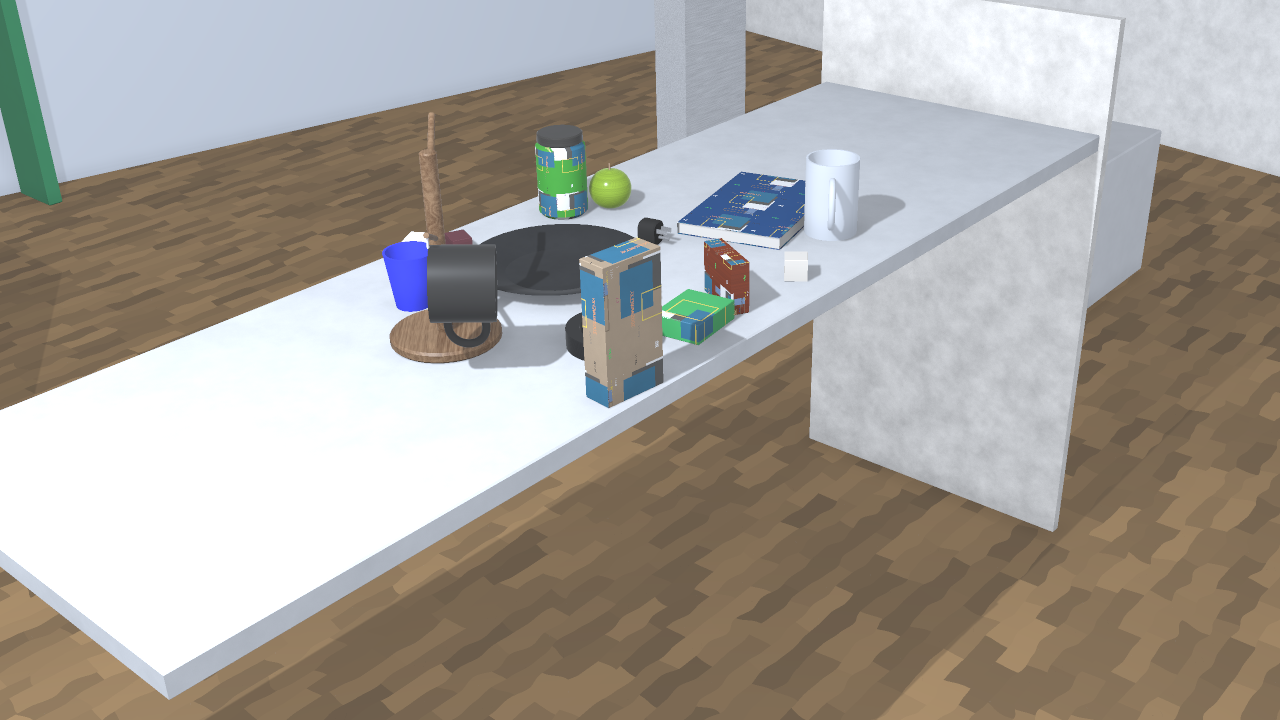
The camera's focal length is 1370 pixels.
the mug at (x=831, y=194) → the box at (x=726, y=274) length - 0.25 meters
the plug at (x=652, y=230) distance from lens - 1.95 meters
depth of the mug at (x=831, y=194) - 1.90 meters
camera-to-cup at (x=408, y=274) distance - 1.76 meters
the box at (x=726, y=274) depth from viewpoint - 1.74 meters
camera range to the point at (x=1098, y=292) - 3.64 meters
the point at (x=573, y=150) z-depth - 2.02 meters
